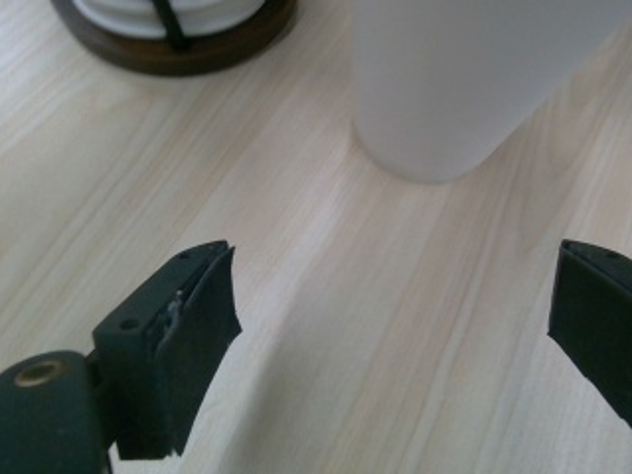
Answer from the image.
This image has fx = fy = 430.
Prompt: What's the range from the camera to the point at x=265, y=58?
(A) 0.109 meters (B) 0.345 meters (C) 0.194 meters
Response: (C) 0.194 meters

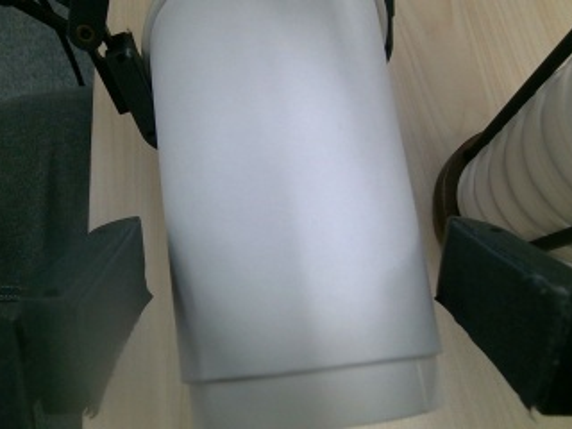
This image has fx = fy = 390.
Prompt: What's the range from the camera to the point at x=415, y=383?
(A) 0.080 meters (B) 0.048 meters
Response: (A) 0.080 meters

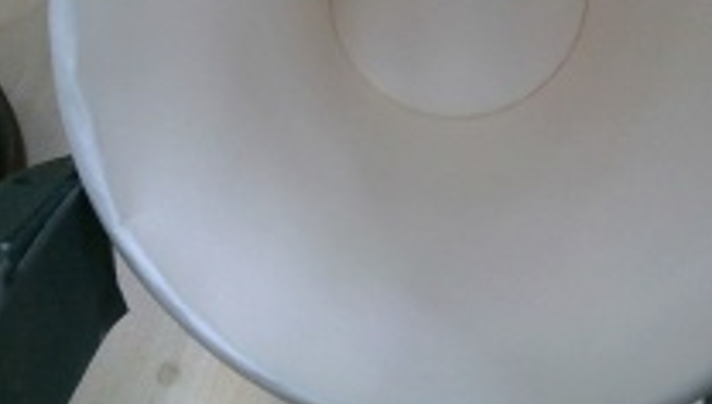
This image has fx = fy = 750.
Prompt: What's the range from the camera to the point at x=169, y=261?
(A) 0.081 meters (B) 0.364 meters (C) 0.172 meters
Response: (A) 0.081 meters

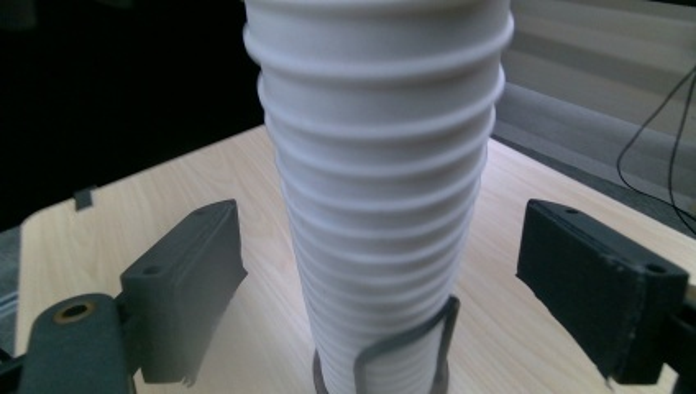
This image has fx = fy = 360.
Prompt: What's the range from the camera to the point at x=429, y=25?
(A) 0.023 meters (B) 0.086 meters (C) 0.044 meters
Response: (B) 0.086 meters

